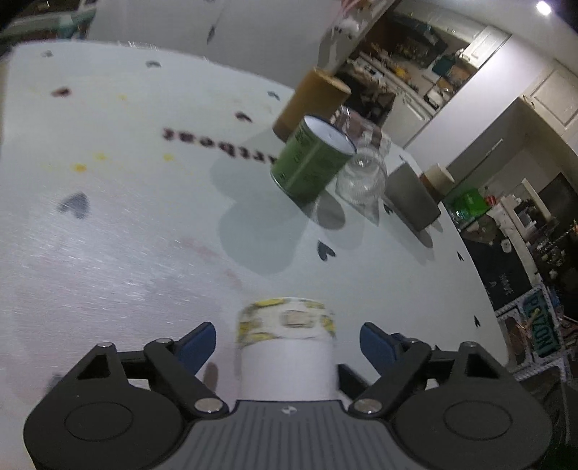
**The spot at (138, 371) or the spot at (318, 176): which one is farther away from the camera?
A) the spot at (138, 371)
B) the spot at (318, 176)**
B) the spot at (318, 176)

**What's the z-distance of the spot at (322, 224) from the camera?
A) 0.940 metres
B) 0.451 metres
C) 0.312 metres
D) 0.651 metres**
C) 0.312 metres

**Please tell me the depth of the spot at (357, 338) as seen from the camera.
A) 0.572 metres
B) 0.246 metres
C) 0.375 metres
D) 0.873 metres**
B) 0.246 metres

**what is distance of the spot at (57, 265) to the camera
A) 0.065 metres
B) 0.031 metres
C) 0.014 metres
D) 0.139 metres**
D) 0.139 metres

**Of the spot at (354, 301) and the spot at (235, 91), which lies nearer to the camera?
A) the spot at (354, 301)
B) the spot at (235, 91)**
A) the spot at (354, 301)

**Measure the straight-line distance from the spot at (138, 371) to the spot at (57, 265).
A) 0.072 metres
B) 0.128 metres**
B) 0.128 metres

